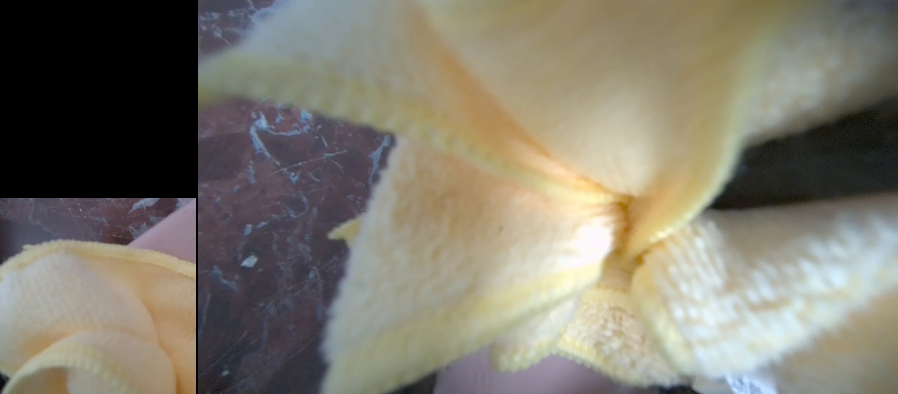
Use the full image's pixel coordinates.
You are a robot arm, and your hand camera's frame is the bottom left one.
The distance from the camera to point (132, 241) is 10.4cm.
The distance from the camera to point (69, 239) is 13.7cm.
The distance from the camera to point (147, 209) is 9.0cm.
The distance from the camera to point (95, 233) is 11.9cm.
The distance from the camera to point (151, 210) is 8.8cm.
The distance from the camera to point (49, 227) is 14.5cm.
